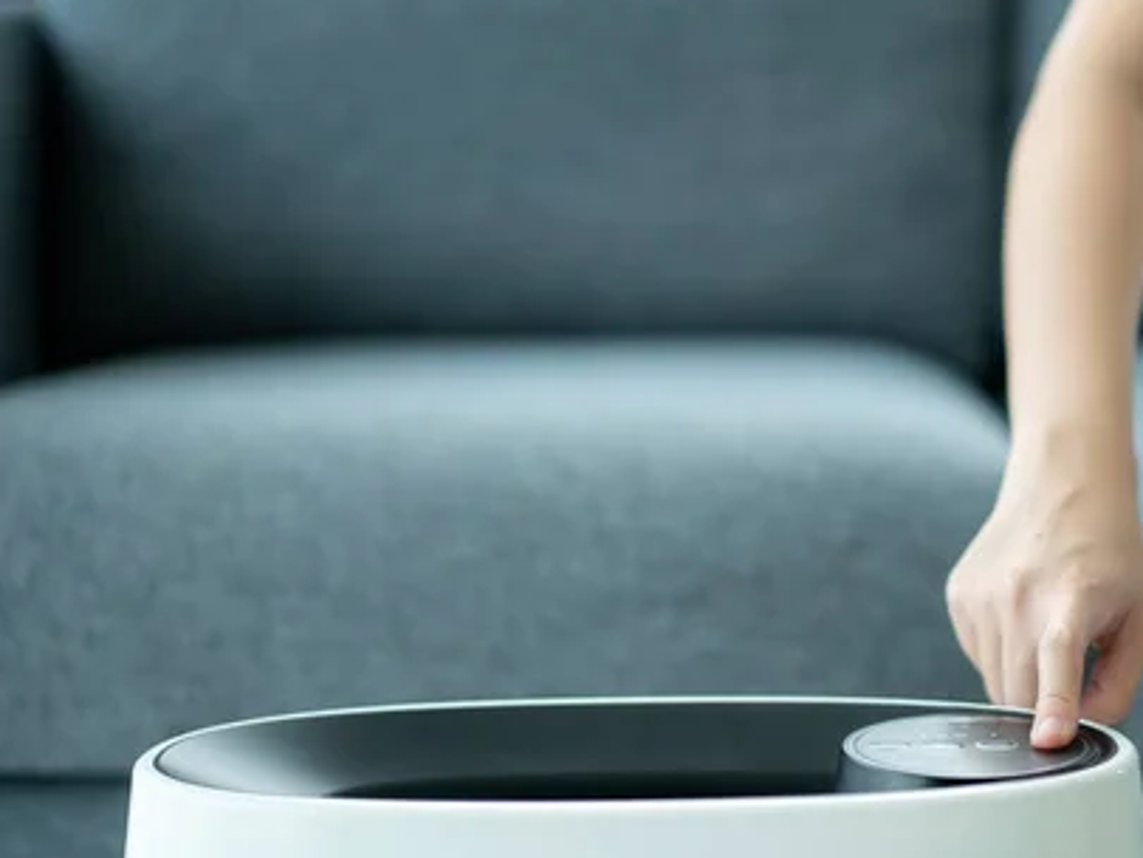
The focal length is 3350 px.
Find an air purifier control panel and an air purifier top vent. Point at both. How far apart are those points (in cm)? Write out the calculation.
Air purifier control panel: at (958, 752), depth ≈ 134.1 cm
Air purifier top vent: at (613, 749), depth ≈ 144.0 cm
Offset in the image plane ≈ 14.2 cm
Depth offset = 144.0 - 134.1 = 9.9 cm
Total distance = √(offset in the image plane² + depth offset²) = √(14.2² + 9.9²) = 17.3 cm
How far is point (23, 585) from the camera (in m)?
2.051
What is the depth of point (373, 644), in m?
2.057
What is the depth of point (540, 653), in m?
2.064
